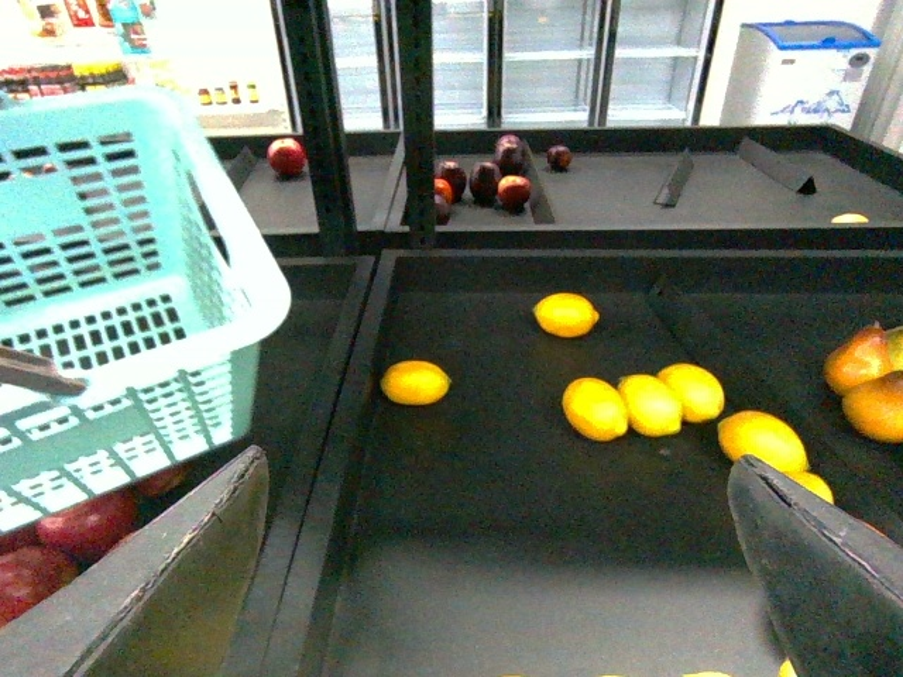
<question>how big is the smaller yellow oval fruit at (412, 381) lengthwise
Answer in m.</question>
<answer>About 0.089 m.</answer>
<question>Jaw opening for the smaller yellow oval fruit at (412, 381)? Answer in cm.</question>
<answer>About 5.9 cm.</answer>
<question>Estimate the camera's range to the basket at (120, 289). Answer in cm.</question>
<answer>About 53.9 cm.</answer>
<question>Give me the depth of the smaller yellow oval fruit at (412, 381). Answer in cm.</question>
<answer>About 71.0 cm.</answer>
